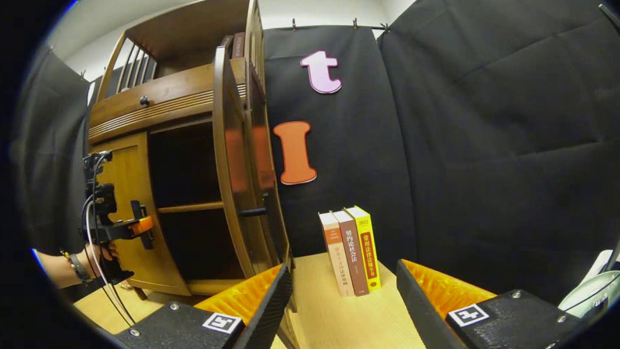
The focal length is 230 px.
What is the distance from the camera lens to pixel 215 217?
91.6cm

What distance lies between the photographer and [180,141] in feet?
2.418

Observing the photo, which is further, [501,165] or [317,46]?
[317,46]

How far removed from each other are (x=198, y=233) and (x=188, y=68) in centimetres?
90.4

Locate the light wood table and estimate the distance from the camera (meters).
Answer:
(336, 330), 0.427 meters

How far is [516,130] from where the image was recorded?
18.93 inches

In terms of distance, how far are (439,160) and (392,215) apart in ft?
1.316

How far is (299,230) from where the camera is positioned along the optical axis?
1.062 metres

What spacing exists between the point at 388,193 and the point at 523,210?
0.674 metres

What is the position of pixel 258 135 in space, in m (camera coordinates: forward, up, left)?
(0.635, 0.129, 0.153)

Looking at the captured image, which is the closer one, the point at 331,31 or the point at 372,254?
the point at 372,254

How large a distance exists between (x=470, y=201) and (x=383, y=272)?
47.7cm

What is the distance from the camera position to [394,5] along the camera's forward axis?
57.38 inches

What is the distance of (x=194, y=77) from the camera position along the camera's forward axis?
48.6 centimetres

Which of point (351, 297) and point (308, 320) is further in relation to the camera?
point (351, 297)

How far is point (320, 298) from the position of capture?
61.2 centimetres

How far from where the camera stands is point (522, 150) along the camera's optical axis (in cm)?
47.1

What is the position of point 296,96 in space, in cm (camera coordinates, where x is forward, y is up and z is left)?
(108.3, 45.1, 7.8)
